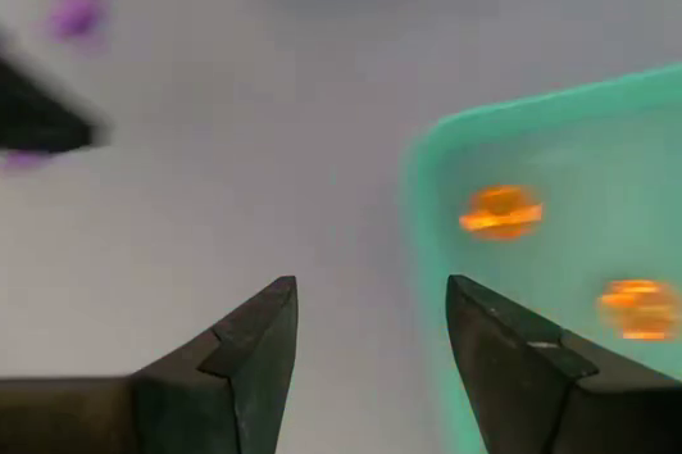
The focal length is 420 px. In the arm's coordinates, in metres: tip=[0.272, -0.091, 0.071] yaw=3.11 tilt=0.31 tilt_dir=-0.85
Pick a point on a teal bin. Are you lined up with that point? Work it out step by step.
Teal bin: pixel (624, 146)
Going straight down, the gripper lands at: (396, 251)
Offset right in the picture ≈ 0.085 m
Offset up in the picture ≈ 0.044 m
Picture right, in the arm's axes = (cos(yaw), sin(yaw)) = (cos(3.11), sin(3.11)) = (-1.000, 0.032)
Picture up, in the arm's axes = (-sin(yaw), cos(yaw)) = (-0.032, -1.000)
Move = offset right × picture right + offset up × picture up = 0.085 × (-1.000, 0.032) + 0.044 × (-0.032, -1.000) = (-0.086, -0.041) m
Target = tip + move = (0.272, -0.091) + (-0.086, -0.041) = (0.186, -0.132) m
Length of the move = √((-0.086)² + (-0.041)²) = 0.095 m
Lined up (within 0.02 m)? 0.095 ≥ 0.02, so no
